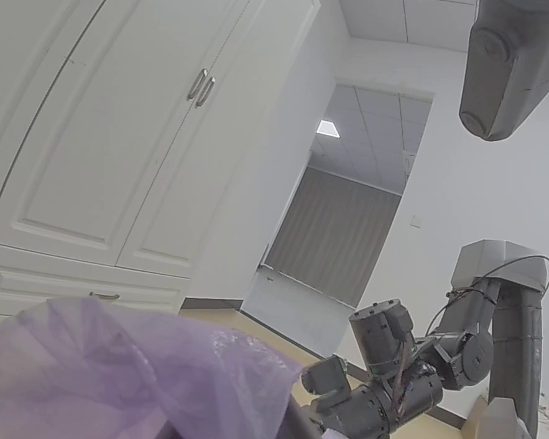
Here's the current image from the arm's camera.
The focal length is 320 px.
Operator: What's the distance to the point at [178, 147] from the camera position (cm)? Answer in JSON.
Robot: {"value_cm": 93.7}
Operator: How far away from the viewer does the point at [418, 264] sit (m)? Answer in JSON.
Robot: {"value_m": 2.354}
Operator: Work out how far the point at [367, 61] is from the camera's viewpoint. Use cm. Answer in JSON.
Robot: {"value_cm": 284.0}
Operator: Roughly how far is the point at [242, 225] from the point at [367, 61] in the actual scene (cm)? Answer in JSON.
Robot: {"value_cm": 196.5}
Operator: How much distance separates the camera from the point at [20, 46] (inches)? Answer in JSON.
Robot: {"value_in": 18.0}
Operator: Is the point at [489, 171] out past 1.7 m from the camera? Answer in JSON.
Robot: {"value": true}
